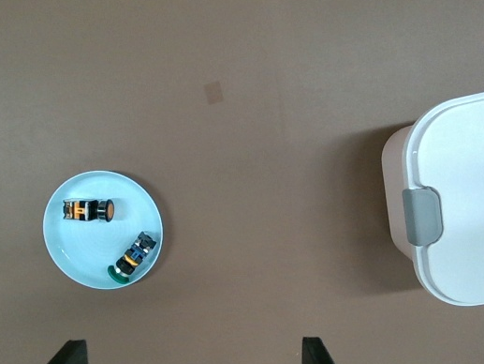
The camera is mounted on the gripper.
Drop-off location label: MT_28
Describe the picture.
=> Two small black parts with coloured ends and yellow bands lie on a light blue plate on a brown surface, with a white lidded container with a grey latch at the right.
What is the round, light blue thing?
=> a plate
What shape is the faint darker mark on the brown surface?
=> square
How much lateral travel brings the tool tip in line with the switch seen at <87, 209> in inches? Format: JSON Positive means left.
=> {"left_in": 7.2}
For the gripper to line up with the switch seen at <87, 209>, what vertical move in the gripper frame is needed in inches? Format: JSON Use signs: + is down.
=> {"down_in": -1.1}
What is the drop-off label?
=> MT_28
